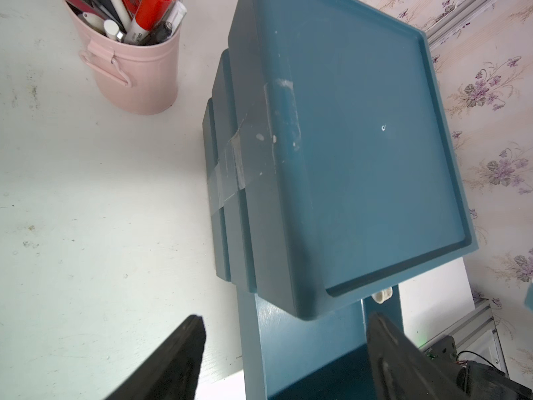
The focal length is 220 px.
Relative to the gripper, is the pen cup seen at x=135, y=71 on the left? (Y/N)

Y

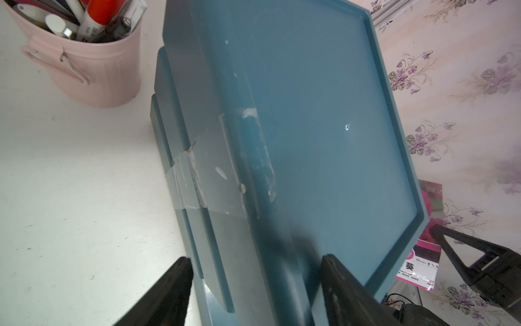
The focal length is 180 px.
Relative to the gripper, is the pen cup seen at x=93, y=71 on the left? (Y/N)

Y

